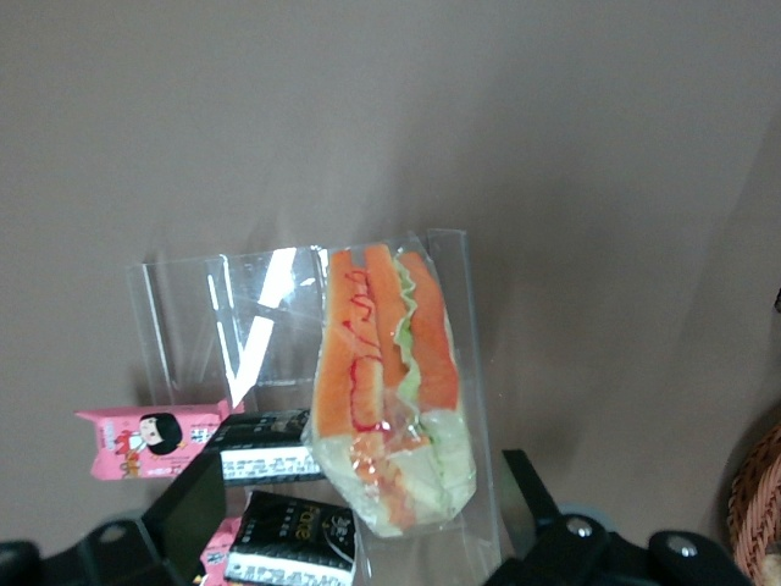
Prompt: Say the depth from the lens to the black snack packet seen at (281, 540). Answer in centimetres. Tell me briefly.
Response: About 27.6 centimetres.

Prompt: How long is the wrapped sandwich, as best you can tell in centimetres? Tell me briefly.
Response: 13.0 centimetres.

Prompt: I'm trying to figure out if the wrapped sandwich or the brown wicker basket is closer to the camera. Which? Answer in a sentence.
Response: The wrapped sandwich sits closer.

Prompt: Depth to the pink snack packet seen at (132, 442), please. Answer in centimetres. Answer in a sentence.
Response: It's 33.8 centimetres away.

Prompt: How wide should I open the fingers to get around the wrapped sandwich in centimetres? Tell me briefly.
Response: Approximately 4.9 centimetres.

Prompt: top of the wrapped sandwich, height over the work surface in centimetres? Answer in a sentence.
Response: Its top is 25.2 centimetres up.

